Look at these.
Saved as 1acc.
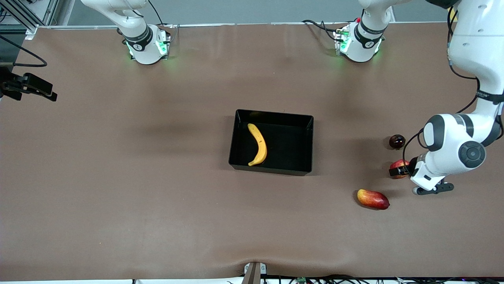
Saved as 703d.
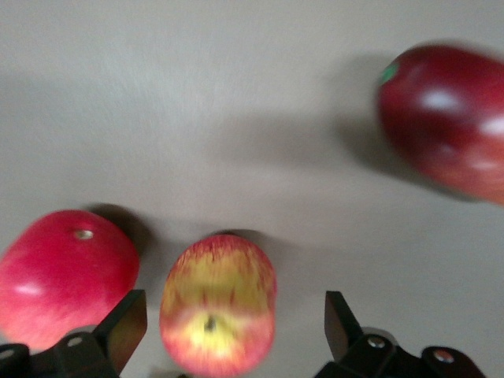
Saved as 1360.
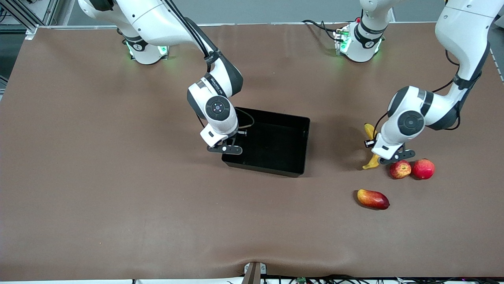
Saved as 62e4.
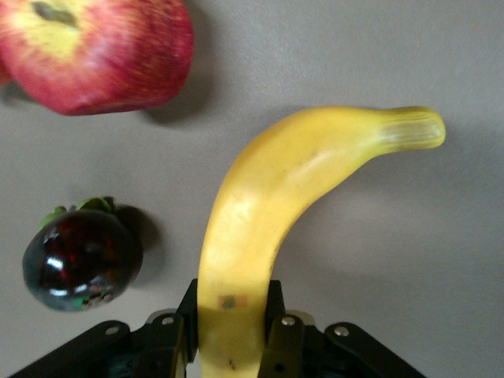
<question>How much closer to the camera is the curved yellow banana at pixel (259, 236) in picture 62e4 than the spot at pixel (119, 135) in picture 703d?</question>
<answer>72 mm</answer>
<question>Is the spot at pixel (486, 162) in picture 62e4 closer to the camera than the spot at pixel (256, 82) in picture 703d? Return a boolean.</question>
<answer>True</answer>
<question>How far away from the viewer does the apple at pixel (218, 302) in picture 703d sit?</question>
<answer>152 mm</answer>
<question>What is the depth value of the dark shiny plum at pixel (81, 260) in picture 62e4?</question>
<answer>160 mm</answer>
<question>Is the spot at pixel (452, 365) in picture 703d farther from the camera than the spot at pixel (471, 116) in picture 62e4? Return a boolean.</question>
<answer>False</answer>
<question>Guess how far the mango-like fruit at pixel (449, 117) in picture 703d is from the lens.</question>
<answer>135 mm</answer>
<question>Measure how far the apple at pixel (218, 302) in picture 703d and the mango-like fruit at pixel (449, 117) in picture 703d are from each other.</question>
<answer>139 mm</answer>
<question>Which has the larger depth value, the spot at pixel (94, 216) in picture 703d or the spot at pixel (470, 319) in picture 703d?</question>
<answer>The spot at pixel (470, 319) in picture 703d</answer>
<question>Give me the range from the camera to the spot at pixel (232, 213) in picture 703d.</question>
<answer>206 mm</answer>
